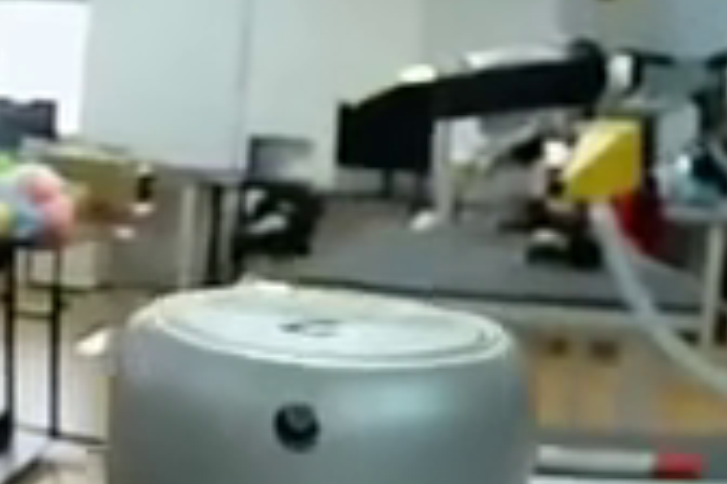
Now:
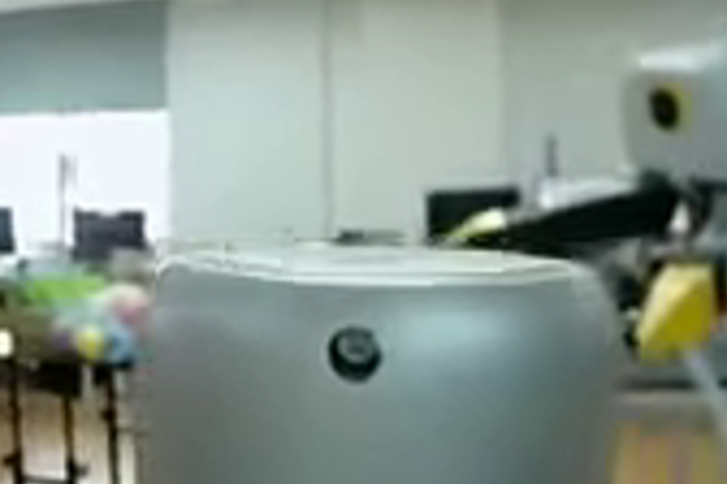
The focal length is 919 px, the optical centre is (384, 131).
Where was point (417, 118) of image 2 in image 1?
[337, 31]
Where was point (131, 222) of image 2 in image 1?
[43, 112]
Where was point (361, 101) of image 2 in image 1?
[282, 9]
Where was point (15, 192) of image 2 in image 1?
out of view
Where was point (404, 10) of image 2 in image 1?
out of view
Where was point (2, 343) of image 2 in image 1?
out of view
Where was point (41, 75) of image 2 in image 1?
out of view
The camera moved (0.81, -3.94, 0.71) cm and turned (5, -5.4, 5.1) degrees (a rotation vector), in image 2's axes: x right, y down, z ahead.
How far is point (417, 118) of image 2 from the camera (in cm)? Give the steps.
Match in image 1: (337, 31)
Lens distortion: small
Without the rotation = (337, 31) rotated by (-5, 5.4, -5.1) degrees = (419, 112)
Disparity in y = 112 - 118 = -6 px, too small to triangulate
Depth by eye: about 494.2 cm
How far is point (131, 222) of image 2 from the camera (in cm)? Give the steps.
Match in image 1: (43, 112)
Lens distortion: too large to triangulate
Depth by eye: about 501.8 cm
